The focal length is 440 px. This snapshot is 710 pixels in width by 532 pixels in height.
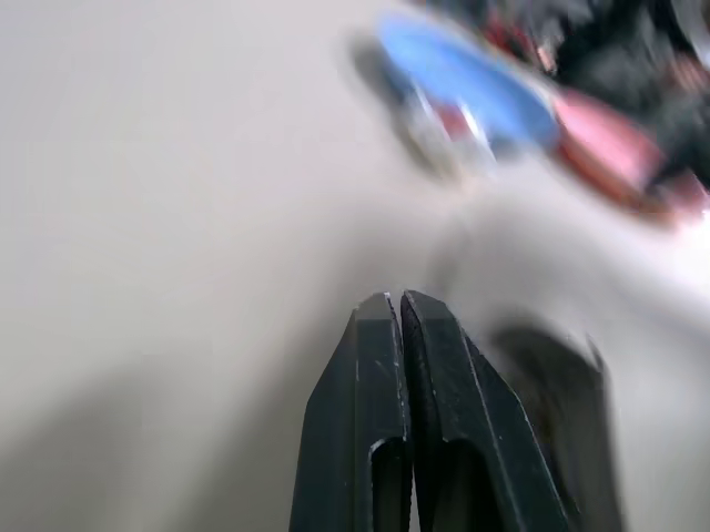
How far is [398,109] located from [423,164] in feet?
0.24

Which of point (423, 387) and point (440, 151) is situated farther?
point (440, 151)

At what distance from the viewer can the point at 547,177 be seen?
0.39m

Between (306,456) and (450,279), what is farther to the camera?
(450,279)

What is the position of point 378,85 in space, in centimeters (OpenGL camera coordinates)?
(1.9, 15.9, -38.0)

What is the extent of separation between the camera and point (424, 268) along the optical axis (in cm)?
23.4

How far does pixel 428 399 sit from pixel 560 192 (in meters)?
0.37

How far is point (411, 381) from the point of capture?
71 millimetres

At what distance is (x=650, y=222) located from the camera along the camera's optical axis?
16.87 inches

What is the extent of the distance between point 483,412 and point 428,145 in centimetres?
27.4

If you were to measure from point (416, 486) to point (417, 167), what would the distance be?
27.0cm

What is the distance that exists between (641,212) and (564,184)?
9.5 centimetres

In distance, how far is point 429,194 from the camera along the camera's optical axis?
0.963 ft

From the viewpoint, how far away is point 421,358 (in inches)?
2.77

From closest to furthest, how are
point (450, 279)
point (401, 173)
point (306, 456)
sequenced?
1. point (306, 456)
2. point (450, 279)
3. point (401, 173)

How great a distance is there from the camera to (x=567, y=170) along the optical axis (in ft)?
1.41

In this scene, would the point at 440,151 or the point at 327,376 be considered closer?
the point at 327,376

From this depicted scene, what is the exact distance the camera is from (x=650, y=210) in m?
0.42

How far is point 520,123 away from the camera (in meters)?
0.44

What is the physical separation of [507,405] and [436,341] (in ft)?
0.05

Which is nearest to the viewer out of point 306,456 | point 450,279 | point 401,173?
point 306,456

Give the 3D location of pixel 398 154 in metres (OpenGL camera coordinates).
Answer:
(0.030, 0.082, -0.314)

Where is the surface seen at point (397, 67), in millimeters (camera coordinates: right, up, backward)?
(33, 163, -352)
